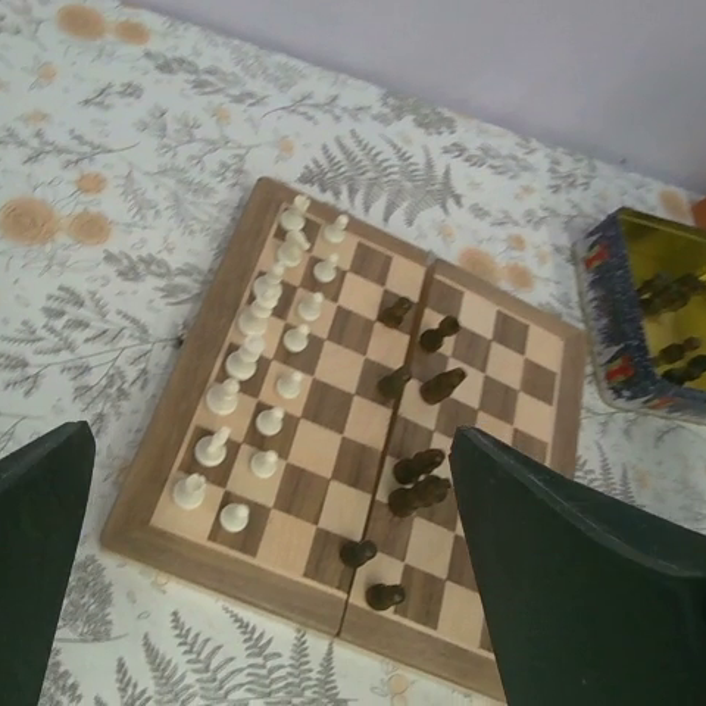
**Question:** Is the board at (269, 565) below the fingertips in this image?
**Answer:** yes

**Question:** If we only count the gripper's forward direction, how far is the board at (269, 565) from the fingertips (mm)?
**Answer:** about 60mm

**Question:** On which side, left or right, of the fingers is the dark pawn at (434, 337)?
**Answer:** right

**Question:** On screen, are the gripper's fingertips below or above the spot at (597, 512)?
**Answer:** above

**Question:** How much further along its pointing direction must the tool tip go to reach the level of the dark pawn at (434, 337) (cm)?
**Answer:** about 21.8cm

